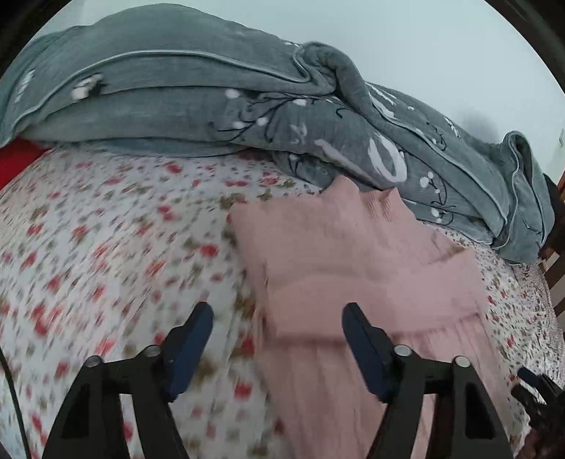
Find the depth of the surface at (418,266).
Options: 30 cm | 64 cm | 138 cm
30 cm
Straight-line distance, the surface at (418,266) to the surface at (406,342)?
Options: 21 cm | 15 cm
15 cm
Find the depth of the surface at (270,430).
Options: 23 cm | 6 cm | 11 cm
11 cm
Now determine: the surface at (139,101) or the surface at (346,401), which is farther from the camera?
Options: the surface at (139,101) | the surface at (346,401)
the surface at (139,101)
Depth of the surface at (406,342) from the viewer?
Options: 9 cm | 19 cm | 75 cm | 37 cm
19 cm
